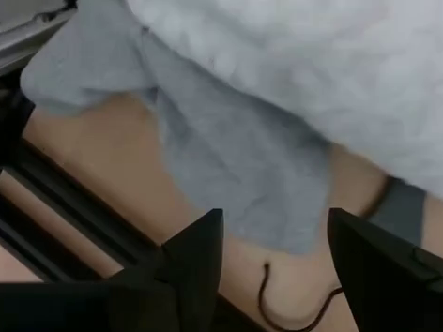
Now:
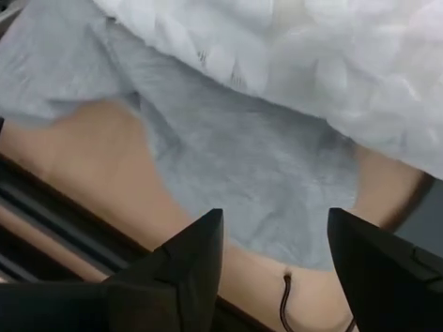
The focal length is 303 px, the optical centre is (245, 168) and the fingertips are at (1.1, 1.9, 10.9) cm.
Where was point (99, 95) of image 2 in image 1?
[127, 87]
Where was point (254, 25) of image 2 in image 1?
[252, 40]
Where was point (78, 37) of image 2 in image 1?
[117, 40]
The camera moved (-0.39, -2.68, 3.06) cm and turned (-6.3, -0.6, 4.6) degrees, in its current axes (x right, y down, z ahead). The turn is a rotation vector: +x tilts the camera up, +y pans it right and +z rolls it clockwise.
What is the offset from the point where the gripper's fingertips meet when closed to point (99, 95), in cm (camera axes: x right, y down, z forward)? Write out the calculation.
Same point in image 1: (127, 87)
Lens distortion: small
Without the rotation = (127, 87) rotated by (6.3, 0.6, -4.6) degrees = (119, 61)
Disparity in y = 61 - 95 = -34 px
Pixels from centre = 61 - 168 = -107 px
Depth = (focal length * move down - pixels from centre * move ahead) / disparity = (303 * (-2.68) - (-107) * 3.06) / (-34) = (-812.04 - (-327.42)) / (-34) = -484.62 / (-34) = 14.3 cm
Right of the camera = (x - centre x) * depth / focal length = (99 - 245) * 14.3 / 303 = -6.9 cm
Down from the camera = (y - centre y) * depth / focal length = (95 - 168) * 14.3 / 303 = -3.4 cm
From the fingertips = (right, down, depth) - fingertips = (-6.9, -3.4, 14.3) - (1.1, 1.9, 10.9) = (-8.0, -5.3, 3.4) cm
Is that point where the fingertips would close? no
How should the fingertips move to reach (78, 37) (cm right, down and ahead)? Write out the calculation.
Same point in image 1: (117, 40)
Lens distortion: small
Without the rotation = (117, 40) rotated by (6.3, 0.6, -4.6) degrees = (102, 11)
Disparity in y = 11 - 37 = -26 px
Pixels from centre = 11 - 168 = -157 px
Depth = (focal length * move down - pixels from centre * move ahead) / disparity = (303 * (-2.68) - (-157) * 3.06) / (-26) = (-812.04 - (-480.42)) / (-26) = -331.62 / (-26) = 12.8 cm
Right of the camera = (x - centre x) * depth / focal length = (78 - 245) * 12.8 / 303 = -7.1 cm
Down from the camera = (y - centre y) * depth / focal length = (37 - 168) * 12.8 / 303 = -5.5 cm
From the fingertips = (right, down, depth) - fingertips = (-7.1, -5.5, 12.8) - (1.1, 1.9, 10.9) = (-8.2, -7.4, 1.9) cm
Is that point where the fingertips would close? no
